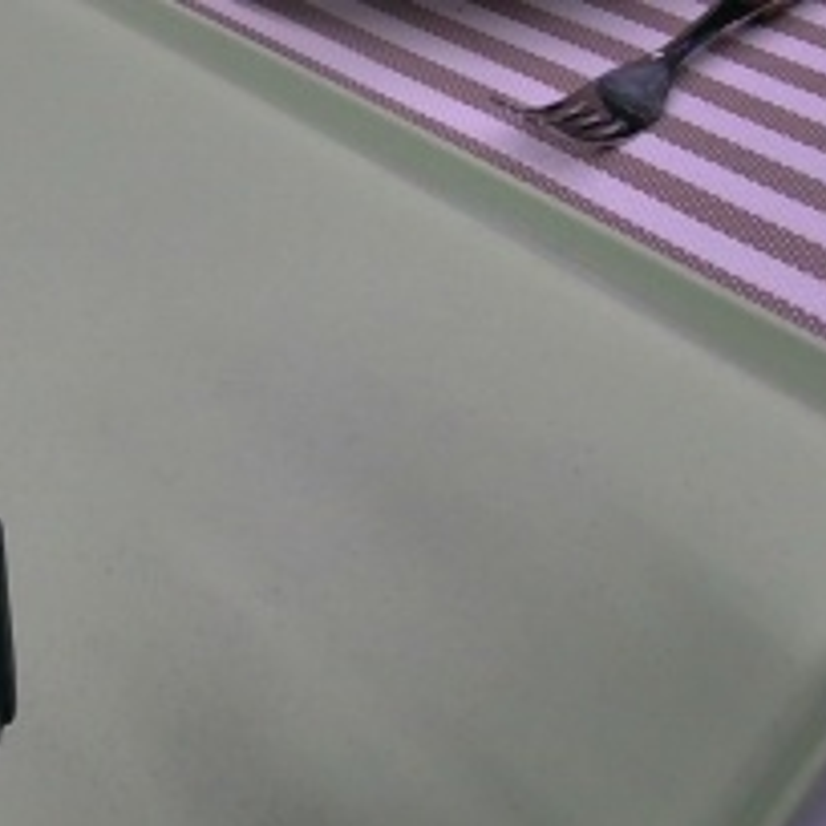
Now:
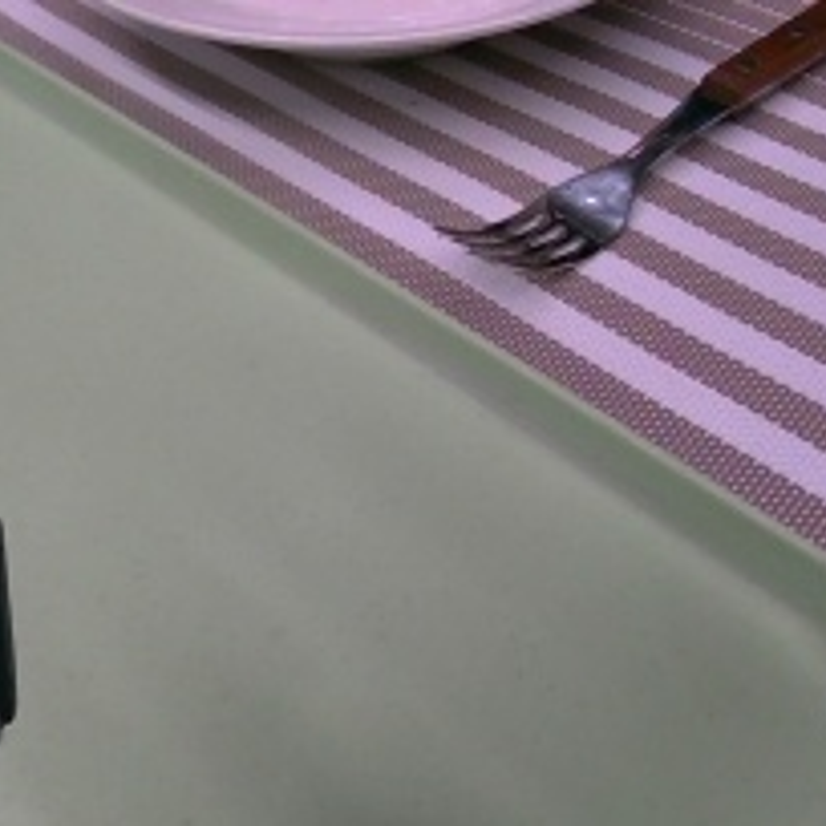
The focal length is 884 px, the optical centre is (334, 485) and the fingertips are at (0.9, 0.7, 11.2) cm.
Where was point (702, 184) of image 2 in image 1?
[734, 77]
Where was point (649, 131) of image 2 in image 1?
[680, 32]
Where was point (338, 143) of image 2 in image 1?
[387, 42]
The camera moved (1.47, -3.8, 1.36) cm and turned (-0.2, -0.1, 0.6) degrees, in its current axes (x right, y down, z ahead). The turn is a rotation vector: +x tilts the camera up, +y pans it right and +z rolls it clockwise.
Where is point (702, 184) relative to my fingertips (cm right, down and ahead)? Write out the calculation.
In image 1: (734, 77)
Lens distortion: small
Without the rotation = (734, 77) rotated by (0.2, 0.1, -0.6) degrees = (732, 69)
Shift in y = 69 - 184 = -115 px
Pixels from centre = 69 - 485 = -416 px
Depth = (focal length * move down - pixels from centre * move ahead) / shift = (884 * (-3.8) - (-416) * 1.36) / (-115) = (-3359.2 - (-565.76)) / (-115) = -2793.44 / (-115) = 24.3 cm
Right of the camera = (x - centre x) * depth / focal length = (702 - 334) * 24.3 / 884 = 10.1 cm
Down from the camera = (y - centre y) * depth / focal length = (184 - 485) * 24.3 / 884 = -8.3 cm
Offset = (right, down, depth) - fingertips = (10.1, -8.3, 24.3) - (0.9, 0.7, 11.2) = (9.2, -9.0, 13.1) cm
Would closing now pinch that exact spot? no
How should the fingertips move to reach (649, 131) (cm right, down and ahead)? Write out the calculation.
In image 1: (680, 32)
Lens distortion: small
Without the rotation = (680, 32) rotated by (0.2, 0.1, -0.6) degrees = (678, 24)
Shift in y = 24 - 131 = -107 px
Pixels from centre = 24 - 485 = -461 px
Depth = (focal length * move down - pixels from centre * move ahead) / shift = (884 * (-3.8) - (-461) * 1.36) / (-107) = (-3359.2 - (-626.96)) / (-107) = -2732.24 / (-107) = 25.5 cm
Right of the camera = (x - centre x) * depth / focal length = (649 - 334) * 25.5 / 884 = 9.1 cm
Down from the camera = (y - centre y) * depth / focal length = (131 - 485) * 25.5 / 884 = -10.2 cm
Offset = (right, down, depth) - fingertips = (9.1, -10.2, 25.5) - (0.9, 0.7, 11.2) = (8.2, -10.9, 14.3) cm
Would closing now pinch that exact spot? no
